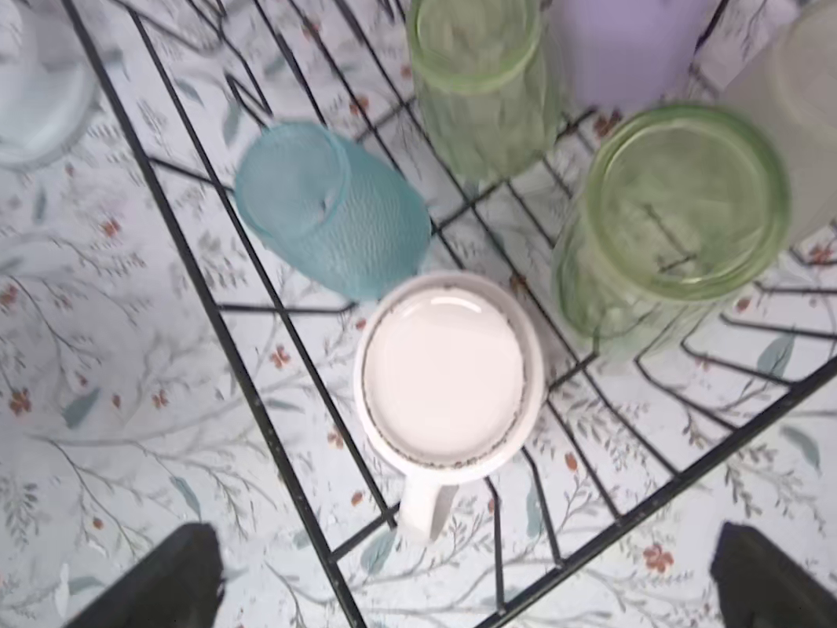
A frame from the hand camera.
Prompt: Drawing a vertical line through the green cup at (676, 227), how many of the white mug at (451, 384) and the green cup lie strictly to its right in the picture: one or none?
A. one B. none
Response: B.

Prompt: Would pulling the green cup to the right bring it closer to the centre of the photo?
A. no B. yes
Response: A.

